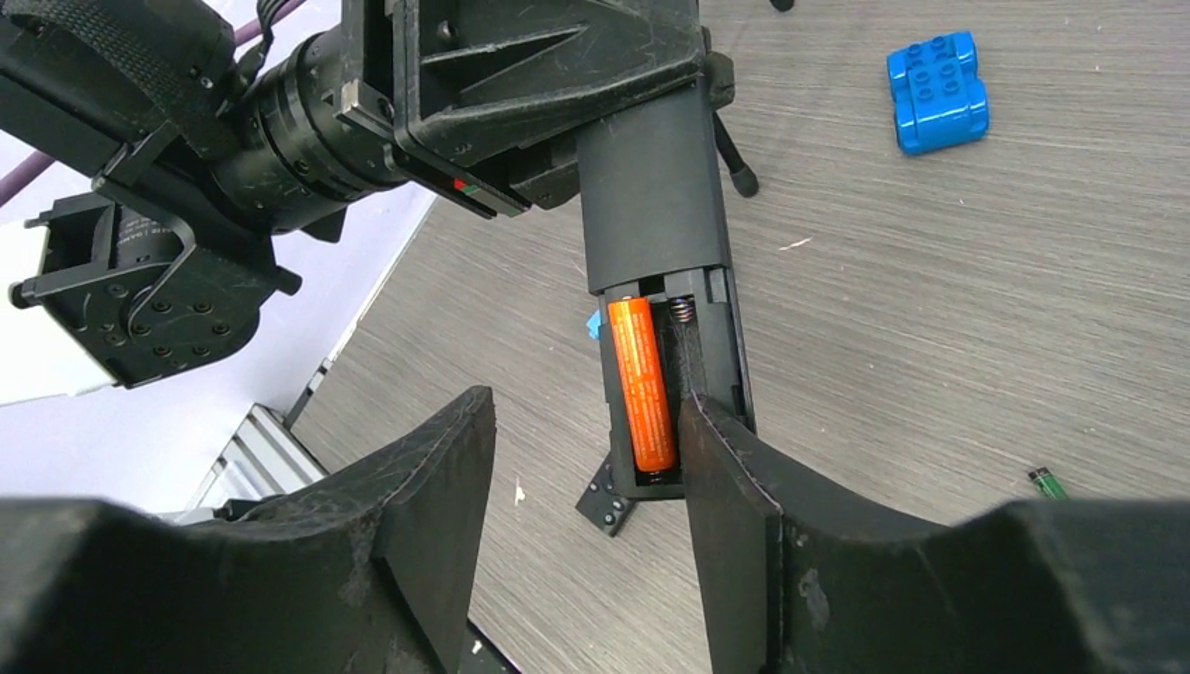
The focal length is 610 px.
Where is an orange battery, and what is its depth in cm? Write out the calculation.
Pixel: (630, 315)
Edge pixels: (627, 298), (659, 470)
Apparent span = sqrt((659 - 627)^2 + (470 - 298)^2) = 175 px
Physical span: about 4.2 cm
Distance from the camera = focal length * physical span / apparent span = 610 * 4.2 / 175 = 14.6 cm
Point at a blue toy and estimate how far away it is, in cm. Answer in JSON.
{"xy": [935, 84], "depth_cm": 41.6}
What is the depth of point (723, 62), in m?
0.166
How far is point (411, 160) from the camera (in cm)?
18.5
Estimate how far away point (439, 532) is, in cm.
9.8
